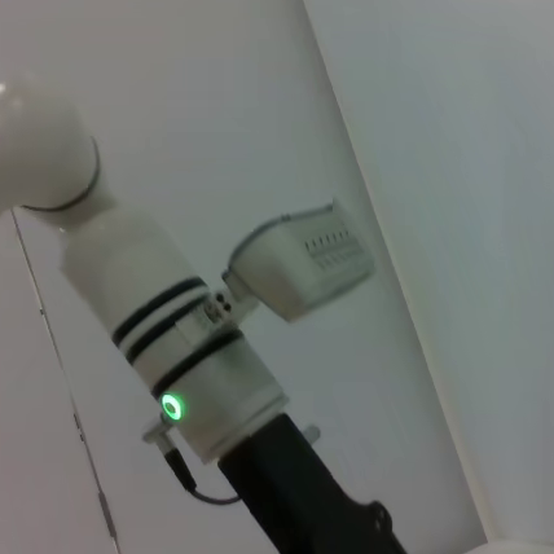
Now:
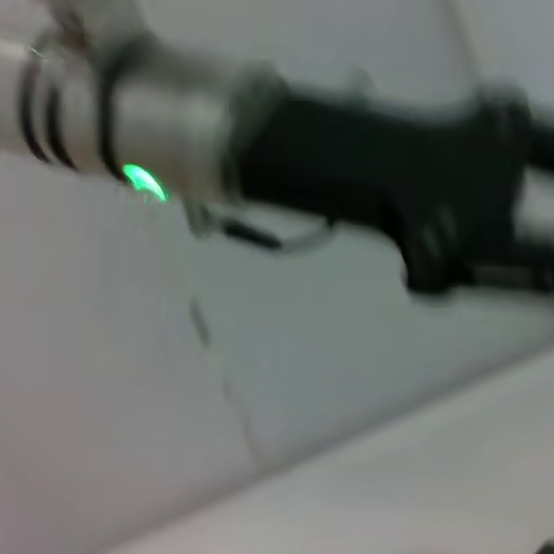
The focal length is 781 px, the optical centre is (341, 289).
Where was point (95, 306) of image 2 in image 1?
out of view
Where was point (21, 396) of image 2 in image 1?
out of view
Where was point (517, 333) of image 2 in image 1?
[431, 531]
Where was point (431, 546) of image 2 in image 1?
out of view
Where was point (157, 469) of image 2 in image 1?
out of view
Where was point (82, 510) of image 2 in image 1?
out of view
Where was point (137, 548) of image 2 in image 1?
out of view
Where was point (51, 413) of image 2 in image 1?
out of view
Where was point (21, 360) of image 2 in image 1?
out of view
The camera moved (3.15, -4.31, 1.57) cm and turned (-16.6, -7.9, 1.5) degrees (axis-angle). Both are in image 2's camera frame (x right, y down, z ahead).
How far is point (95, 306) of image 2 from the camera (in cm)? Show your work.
Same point in image 1: out of view, so can't triangulate
Depth by eye ≈ 76.1 cm
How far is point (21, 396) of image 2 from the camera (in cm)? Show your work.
Same point in image 1: out of view, so can't triangulate
Depth by eye ≈ 74.7 cm
